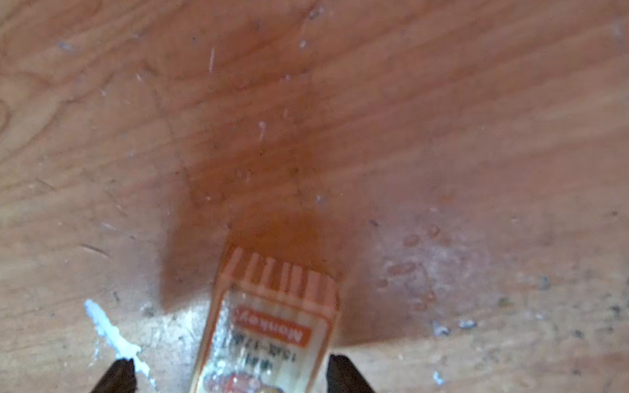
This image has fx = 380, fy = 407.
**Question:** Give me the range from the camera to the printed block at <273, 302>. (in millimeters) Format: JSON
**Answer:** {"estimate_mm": 91}

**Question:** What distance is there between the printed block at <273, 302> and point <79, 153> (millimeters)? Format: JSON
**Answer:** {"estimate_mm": 62}

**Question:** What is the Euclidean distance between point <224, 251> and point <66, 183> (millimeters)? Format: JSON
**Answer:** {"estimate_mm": 47}

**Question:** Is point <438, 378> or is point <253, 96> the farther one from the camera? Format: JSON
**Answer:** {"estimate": "point <438, 378>"}

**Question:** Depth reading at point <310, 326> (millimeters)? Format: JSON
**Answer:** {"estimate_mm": 93}

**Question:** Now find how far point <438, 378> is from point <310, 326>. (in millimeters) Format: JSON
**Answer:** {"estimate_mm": 47}

